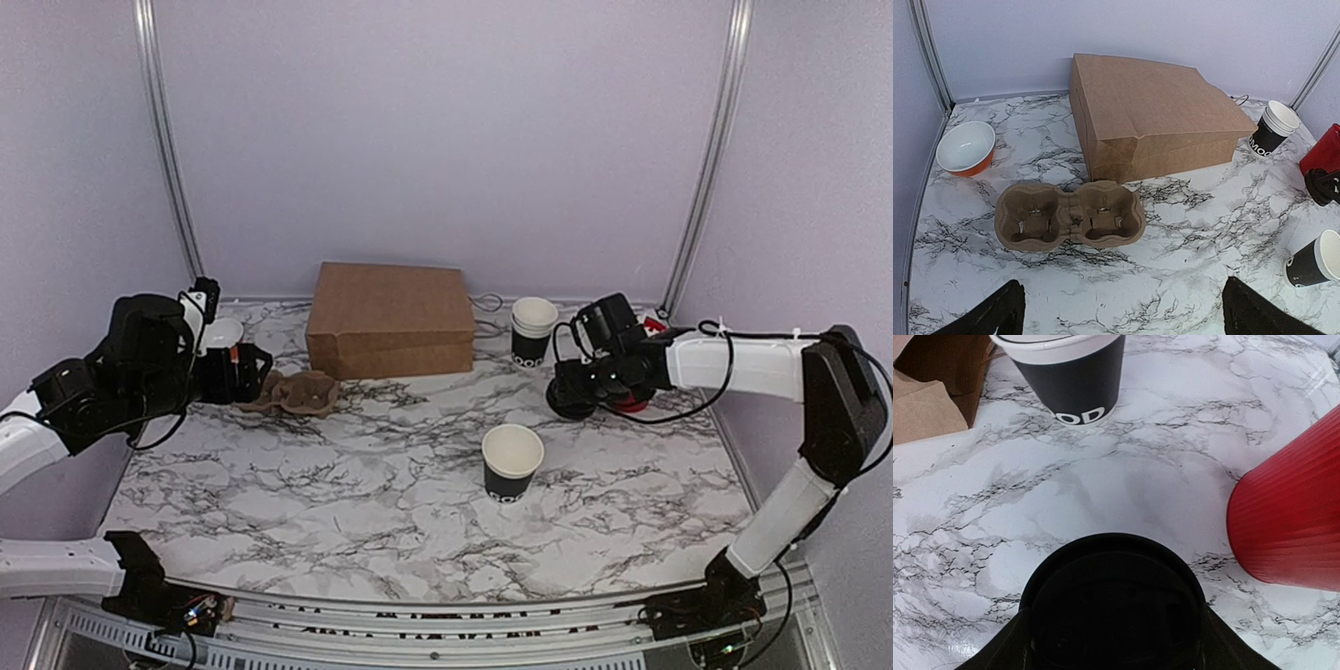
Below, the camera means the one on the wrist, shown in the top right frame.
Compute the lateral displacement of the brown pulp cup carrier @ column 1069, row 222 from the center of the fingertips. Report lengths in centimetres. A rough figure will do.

Should be 7 centimetres left.

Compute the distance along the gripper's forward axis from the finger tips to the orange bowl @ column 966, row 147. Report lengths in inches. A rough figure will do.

About 12 inches.

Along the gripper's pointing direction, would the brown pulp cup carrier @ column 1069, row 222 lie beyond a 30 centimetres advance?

No.

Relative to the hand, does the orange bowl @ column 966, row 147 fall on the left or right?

Easy: left.

